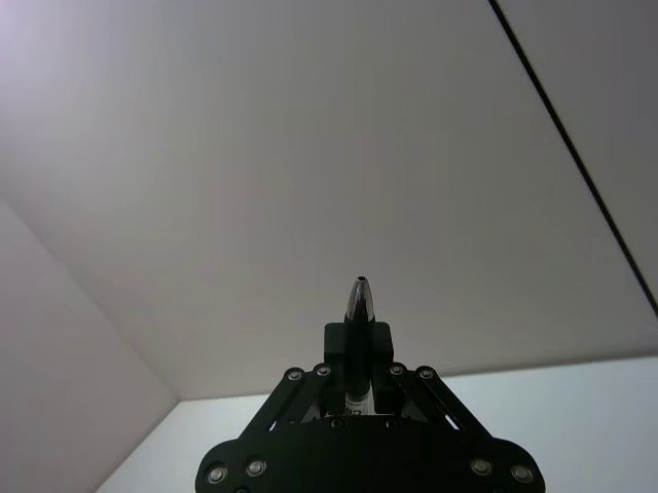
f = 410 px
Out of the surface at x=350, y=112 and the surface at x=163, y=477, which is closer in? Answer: The surface at x=350, y=112 is closer.
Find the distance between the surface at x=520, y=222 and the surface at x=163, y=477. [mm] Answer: Just about 711 millimetres.
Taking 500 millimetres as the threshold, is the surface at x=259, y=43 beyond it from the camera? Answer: No
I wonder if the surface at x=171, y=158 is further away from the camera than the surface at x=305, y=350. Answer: No
